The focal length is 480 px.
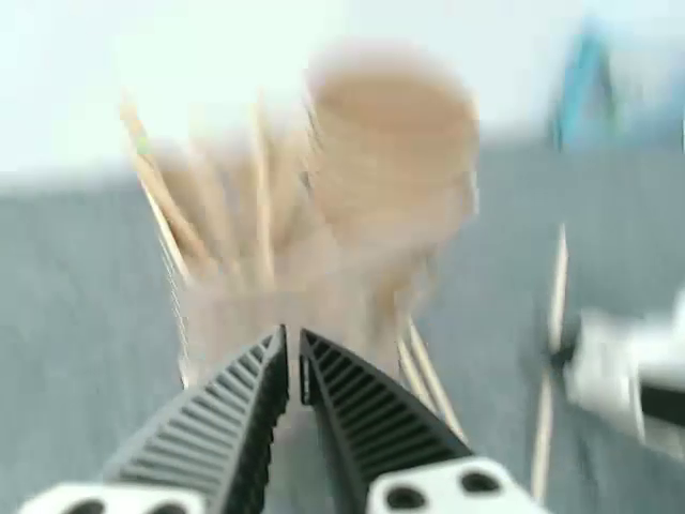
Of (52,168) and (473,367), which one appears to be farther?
(52,168)

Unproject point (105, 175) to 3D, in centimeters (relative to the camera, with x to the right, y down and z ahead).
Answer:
(-18.6, -6.9, 38.4)

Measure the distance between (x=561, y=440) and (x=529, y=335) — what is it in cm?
6.5

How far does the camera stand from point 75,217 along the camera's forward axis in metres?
0.36

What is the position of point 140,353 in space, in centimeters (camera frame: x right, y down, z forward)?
(-12.0, 5.5, 29.1)

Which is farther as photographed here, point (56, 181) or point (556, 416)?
point (56, 181)

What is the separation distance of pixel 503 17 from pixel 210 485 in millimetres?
540

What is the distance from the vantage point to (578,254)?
354mm

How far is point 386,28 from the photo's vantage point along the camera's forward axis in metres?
0.49

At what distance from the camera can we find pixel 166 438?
0.09 metres

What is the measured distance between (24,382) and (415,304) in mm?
239

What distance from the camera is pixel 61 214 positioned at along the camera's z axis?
35.7 centimetres

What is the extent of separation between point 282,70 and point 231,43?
2.13 inches

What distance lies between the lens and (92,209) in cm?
36.1

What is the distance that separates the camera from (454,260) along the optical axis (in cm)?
34.2

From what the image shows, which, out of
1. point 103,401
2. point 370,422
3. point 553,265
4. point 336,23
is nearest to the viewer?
point 370,422

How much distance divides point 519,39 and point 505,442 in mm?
421

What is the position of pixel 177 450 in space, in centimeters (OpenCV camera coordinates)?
(-2.8, 3.2, 8.4)

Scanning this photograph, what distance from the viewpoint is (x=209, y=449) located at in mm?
84

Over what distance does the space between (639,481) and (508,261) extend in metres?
0.15

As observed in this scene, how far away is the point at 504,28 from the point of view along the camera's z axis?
50.4cm

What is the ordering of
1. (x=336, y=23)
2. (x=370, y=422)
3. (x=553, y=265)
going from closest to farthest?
1. (x=370, y=422)
2. (x=553, y=265)
3. (x=336, y=23)

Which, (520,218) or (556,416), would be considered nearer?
(556,416)
